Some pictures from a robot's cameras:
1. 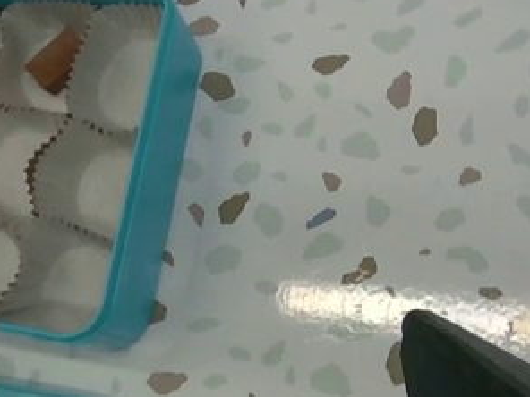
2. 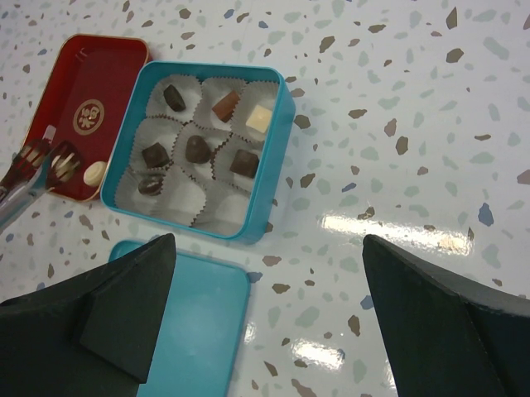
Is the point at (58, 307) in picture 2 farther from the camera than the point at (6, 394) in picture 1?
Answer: No.
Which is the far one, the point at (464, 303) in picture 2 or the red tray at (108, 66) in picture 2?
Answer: The red tray at (108, 66) in picture 2.
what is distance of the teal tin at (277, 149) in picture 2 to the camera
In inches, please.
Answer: Roughly 13.7 inches.
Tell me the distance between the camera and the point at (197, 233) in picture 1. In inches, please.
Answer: Roughly 14.5 inches.
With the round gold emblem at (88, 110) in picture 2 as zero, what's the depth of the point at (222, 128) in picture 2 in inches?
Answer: Roughly -3.1 inches.
